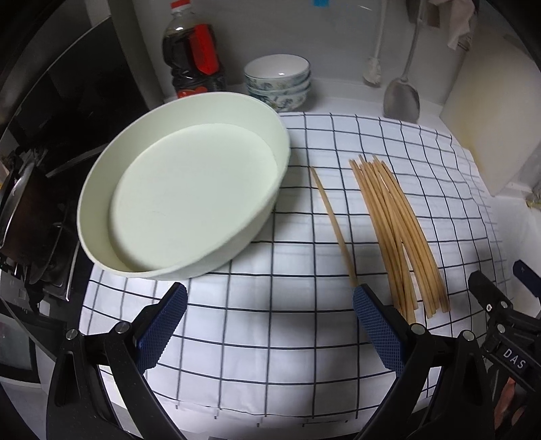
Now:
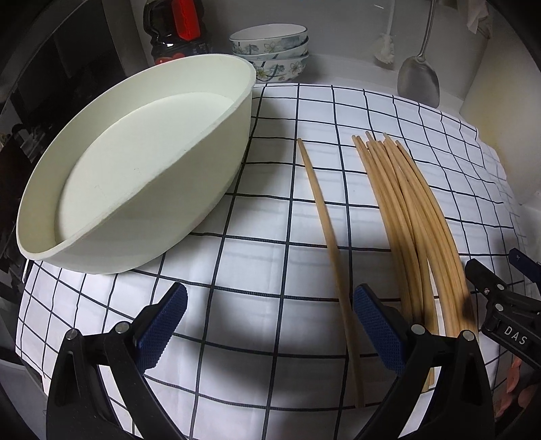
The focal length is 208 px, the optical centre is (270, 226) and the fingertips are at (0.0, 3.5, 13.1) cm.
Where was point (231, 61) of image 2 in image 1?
[254, 104]
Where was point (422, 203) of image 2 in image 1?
[400, 210]
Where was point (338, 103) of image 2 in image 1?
[336, 131]
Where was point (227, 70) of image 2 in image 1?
[250, 109]
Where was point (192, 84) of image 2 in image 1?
[217, 116]
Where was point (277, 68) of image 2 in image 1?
[287, 102]
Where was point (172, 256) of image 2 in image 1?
[238, 259]
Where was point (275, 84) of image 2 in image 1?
[285, 113]
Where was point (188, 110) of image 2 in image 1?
[220, 142]
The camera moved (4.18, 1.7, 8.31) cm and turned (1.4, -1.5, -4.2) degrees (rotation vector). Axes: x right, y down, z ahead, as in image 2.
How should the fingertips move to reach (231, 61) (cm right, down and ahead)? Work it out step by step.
Match in image 1: (254, 104)
Lens distortion: too large to triangulate
Estimated depth ≈ 16.6 cm
Right of the camera ≈ -4.2 cm
Down from the camera ≈ -17.4 cm
From the fingertips = (right, down, depth) - fingertips = (-4.2, -17.4, 16.6) - (0.0, 3.5, 13.1) = (-4.2, -20.9, 3.5) cm
Would closing now pinch that exact spot? no
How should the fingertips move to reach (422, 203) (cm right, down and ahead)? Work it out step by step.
Match in image 1: (400, 210)
Lens distortion: too large to triangulate
Estimated depth ≈ 15.9 cm
Right of the camera ≈ 14.4 cm
Down from the camera ≈ -2.2 cm
From the fingertips = (right, down, depth) - fingertips = (14.4, -2.2, 15.9) - (0.0, 3.5, 13.1) = (14.4, -5.7, 2.8) cm
Would closing now pinch that exact spot? no
